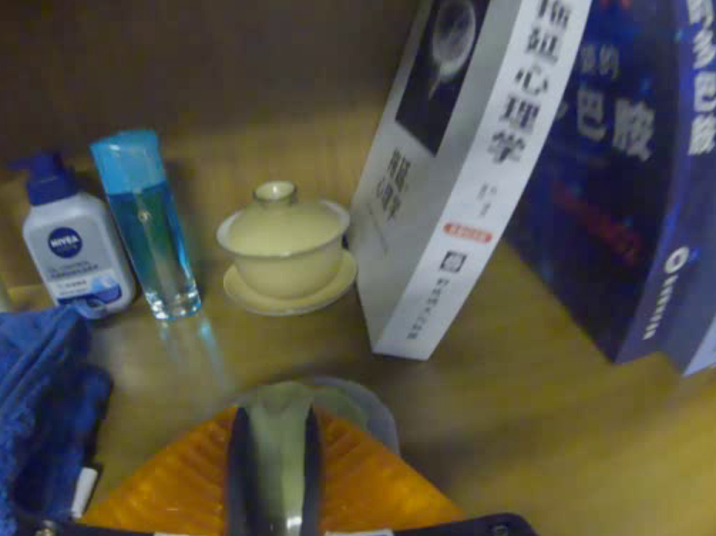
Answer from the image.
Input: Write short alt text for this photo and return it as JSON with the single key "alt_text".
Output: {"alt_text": "Orange gripper fingers over a wooden surface with toiletries, a pale lidded bowl, books and a blue cloth"}
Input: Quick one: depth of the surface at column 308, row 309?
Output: 27.9 centimetres
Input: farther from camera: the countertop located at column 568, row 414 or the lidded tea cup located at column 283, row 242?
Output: the lidded tea cup
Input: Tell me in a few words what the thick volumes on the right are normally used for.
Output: Reading and studying
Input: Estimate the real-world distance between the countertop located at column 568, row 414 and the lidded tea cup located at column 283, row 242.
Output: 18.4 centimetres
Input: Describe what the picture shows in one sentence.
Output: A gripper with orange fingers reaches over a wooden surface holding a blue cloth, two bottles, a pale yellow lidded bowl on a saucer, and upright books with Chinese writing.
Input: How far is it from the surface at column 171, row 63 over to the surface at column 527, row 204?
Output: 27.0 centimetres
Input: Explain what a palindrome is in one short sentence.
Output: A palindrome is a word or phrase that reads the same forwards and backwards.
